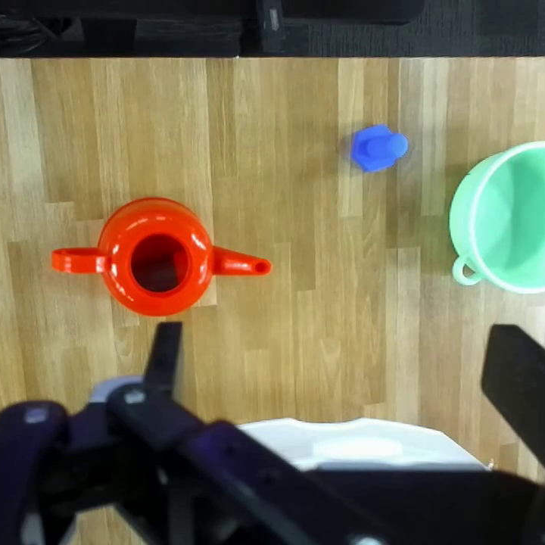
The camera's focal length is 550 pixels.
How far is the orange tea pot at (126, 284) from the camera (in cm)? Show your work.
Actual size ≈ 10.5 cm
Edges: (133, 312), (189, 209)
Size in the image = sqrt((189 - 133)^2 + (312 - 209)^2) = 117 px
Distance = focal length * actual size / size in the image = 550 * 10.5 / 117 = 49.4 cm
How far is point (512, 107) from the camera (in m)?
0.608
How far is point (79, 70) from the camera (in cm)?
52.1
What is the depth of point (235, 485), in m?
0.082
